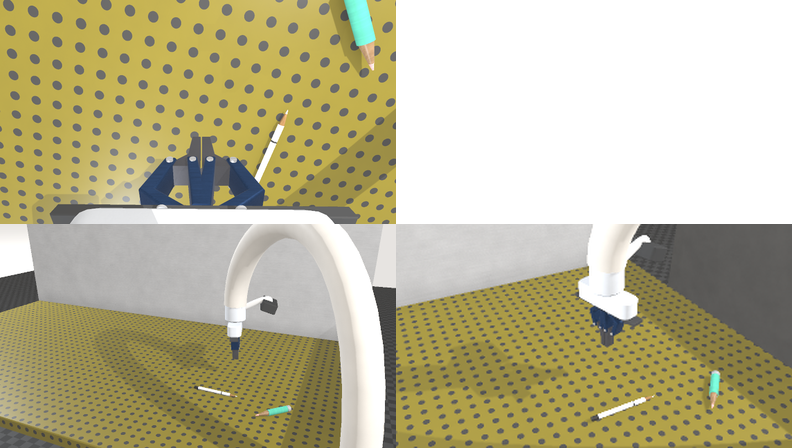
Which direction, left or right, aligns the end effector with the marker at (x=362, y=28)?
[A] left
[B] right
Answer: B
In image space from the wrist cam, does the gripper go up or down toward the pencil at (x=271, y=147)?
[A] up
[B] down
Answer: B
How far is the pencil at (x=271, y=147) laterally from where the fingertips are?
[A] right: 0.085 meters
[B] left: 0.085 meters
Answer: A
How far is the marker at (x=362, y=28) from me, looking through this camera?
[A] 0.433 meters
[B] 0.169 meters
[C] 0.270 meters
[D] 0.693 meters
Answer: B
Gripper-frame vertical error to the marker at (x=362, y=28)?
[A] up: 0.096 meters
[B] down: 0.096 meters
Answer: A
